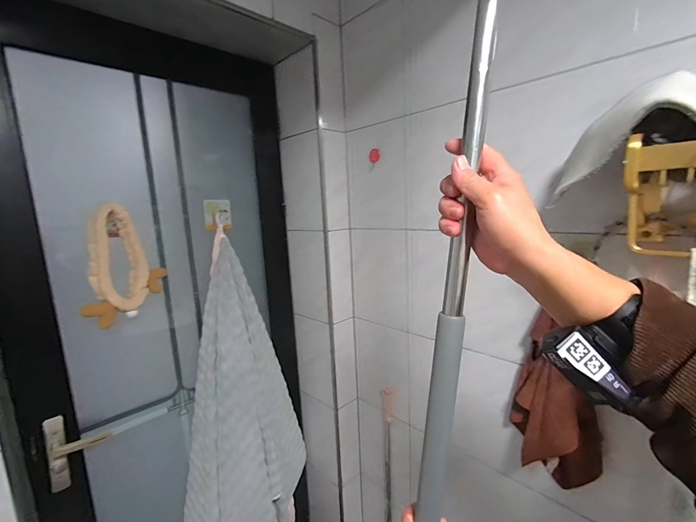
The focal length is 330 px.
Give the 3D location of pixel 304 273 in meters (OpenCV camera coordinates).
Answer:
(-0.150, 0.043, 1.135)

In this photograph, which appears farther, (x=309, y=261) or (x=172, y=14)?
(x=309, y=261)

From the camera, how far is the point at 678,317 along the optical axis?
0.823ft

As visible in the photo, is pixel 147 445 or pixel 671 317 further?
pixel 147 445

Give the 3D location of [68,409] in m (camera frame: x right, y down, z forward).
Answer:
(-0.679, 0.362, 0.799)

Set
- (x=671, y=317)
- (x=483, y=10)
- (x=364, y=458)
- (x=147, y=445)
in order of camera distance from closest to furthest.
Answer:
(x=671, y=317), (x=483, y=10), (x=147, y=445), (x=364, y=458)

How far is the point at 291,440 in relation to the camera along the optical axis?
1.179m

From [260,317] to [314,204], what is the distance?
0.402 m

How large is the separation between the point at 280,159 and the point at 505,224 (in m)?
0.956

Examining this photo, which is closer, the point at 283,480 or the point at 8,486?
the point at 8,486

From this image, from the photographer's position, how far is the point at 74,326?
79.8cm

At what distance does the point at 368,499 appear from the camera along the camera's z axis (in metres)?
1.252

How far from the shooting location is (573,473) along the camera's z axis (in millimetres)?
687

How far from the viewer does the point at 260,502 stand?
0.984 meters

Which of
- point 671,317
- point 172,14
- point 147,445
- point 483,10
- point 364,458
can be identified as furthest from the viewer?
point 364,458

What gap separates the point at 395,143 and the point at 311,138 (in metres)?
0.267

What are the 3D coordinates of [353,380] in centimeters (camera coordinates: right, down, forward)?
(1.9, 42.3, 116.5)

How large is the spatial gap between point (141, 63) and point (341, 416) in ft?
3.961

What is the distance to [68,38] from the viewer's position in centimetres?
73.9

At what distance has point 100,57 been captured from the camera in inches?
30.82

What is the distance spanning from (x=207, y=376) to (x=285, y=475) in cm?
47.0

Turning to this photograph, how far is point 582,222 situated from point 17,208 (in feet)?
3.901

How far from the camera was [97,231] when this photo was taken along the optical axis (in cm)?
76.6
